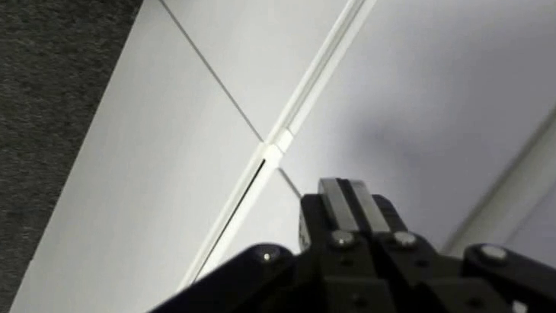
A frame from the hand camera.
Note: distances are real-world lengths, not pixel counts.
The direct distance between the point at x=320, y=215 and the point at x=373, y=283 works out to 5.1 centimeters.
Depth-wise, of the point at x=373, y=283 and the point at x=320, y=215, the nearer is the point at x=373, y=283.
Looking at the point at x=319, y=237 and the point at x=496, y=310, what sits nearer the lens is the point at x=496, y=310.
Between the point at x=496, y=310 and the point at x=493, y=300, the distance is 0.3 centimeters.
